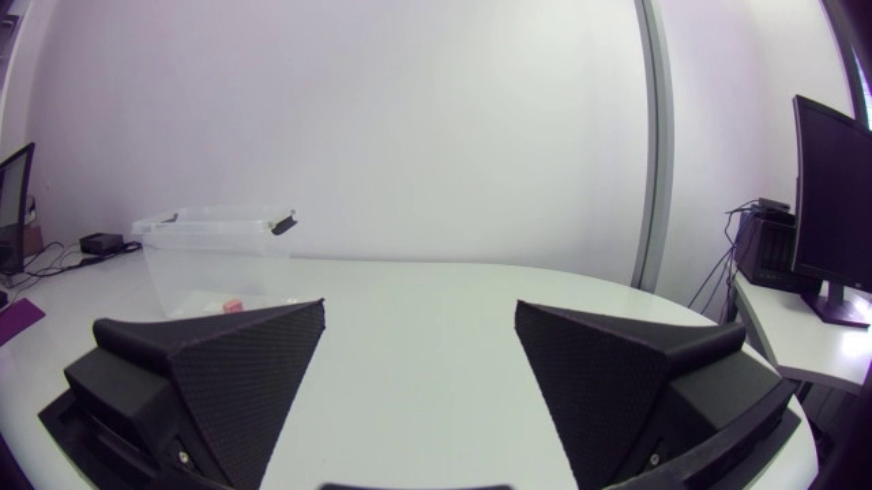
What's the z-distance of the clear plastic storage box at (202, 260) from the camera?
15.1 inches
